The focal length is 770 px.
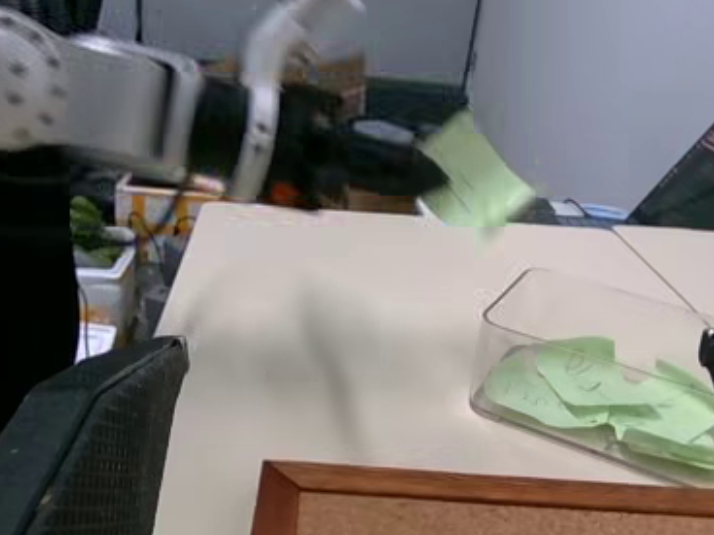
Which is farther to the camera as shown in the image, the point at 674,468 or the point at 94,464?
the point at 674,468

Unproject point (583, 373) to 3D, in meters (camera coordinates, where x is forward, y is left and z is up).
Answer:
(0.424, -0.127, -0.060)

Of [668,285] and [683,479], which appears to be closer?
[683,479]

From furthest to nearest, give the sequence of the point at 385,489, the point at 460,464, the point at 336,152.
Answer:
1. the point at 336,152
2. the point at 460,464
3. the point at 385,489

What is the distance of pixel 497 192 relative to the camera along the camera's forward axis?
0.449 meters

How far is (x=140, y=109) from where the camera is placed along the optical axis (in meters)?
0.361

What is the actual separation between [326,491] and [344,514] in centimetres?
1.4

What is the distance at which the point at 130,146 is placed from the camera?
0.366 metres

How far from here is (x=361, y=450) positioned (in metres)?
0.369

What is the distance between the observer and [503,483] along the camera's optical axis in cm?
32.9

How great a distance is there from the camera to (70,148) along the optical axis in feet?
1.179

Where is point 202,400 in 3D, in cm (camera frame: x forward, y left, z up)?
(39.2, 7.8, -6.9)

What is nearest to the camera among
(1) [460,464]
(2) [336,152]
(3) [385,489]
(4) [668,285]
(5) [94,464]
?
(5) [94,464]

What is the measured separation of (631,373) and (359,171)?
19.0cm

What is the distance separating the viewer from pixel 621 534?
317 mm

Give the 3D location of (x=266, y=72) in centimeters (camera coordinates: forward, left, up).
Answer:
(38.6, 4.4, 9.7)

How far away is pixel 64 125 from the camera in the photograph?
34.7 centimetres

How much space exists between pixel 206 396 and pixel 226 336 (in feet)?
0.189

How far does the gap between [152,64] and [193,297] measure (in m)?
0.176

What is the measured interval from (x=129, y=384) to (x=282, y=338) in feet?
1.233

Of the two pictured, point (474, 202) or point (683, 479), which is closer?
point (683, 479)

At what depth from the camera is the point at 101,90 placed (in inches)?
13.80

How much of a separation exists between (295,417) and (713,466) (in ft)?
0.664
